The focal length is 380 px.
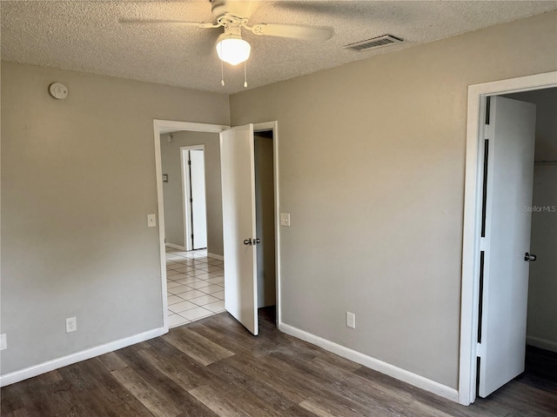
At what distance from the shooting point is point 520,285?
276 centimetres

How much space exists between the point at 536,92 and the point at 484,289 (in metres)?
1.81

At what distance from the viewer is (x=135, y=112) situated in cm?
342

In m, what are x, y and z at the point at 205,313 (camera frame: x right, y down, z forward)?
(-0.82, 1.18, 4.27)

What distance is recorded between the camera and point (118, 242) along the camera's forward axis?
336cm

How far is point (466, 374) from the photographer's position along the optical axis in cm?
249

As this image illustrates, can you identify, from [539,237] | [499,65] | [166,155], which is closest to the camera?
[499,65]

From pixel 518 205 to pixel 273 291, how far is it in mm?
2724

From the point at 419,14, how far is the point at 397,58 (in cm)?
64

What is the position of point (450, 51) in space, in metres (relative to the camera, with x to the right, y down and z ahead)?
(1.09, -1.00, 2.41)

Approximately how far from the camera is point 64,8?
1.87 m

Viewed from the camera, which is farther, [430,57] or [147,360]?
[147,360]

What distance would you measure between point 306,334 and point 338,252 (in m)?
0.92

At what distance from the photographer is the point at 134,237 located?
3.46 meters

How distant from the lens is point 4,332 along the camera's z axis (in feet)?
9.23

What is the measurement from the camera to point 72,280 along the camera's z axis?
3.13m

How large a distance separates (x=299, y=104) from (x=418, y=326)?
2055 mm

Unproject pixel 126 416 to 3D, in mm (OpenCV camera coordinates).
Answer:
(-988, 1356, 2461)

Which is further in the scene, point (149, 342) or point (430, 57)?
point (149, 342)

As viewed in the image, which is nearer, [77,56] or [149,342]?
[77,56]

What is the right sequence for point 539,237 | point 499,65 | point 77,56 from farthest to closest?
point 539,237, point 77,56, point 499,65

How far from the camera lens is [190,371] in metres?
3.02

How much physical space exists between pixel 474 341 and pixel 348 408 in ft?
3.10
